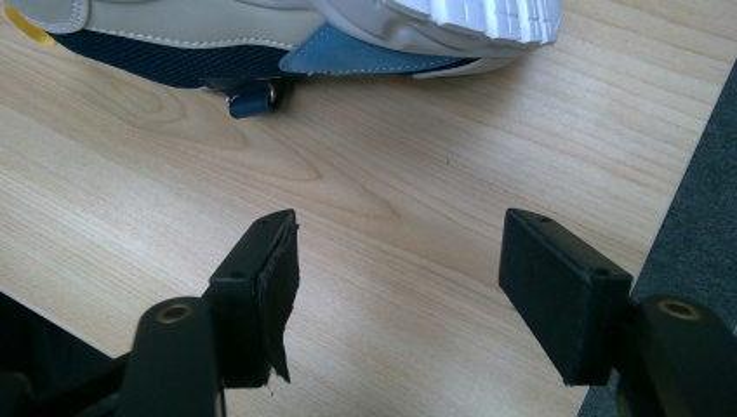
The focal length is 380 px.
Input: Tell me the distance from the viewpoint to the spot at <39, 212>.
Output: approx. 18.7cm
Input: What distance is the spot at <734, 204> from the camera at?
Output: approx. 74.2cm
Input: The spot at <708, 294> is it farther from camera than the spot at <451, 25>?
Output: yes
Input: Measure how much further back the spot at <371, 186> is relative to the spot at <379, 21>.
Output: approx. 6.3cm
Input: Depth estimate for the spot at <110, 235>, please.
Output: approx. 18.1cm
